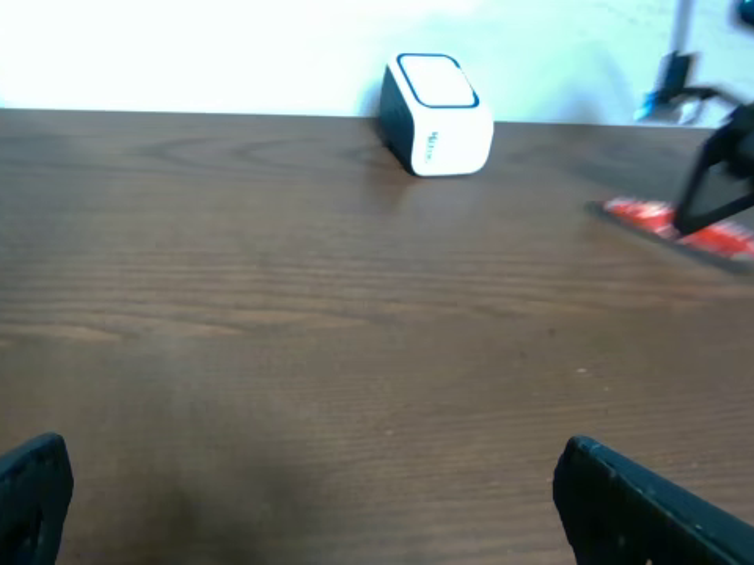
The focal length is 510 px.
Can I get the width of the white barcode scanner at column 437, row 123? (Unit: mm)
118
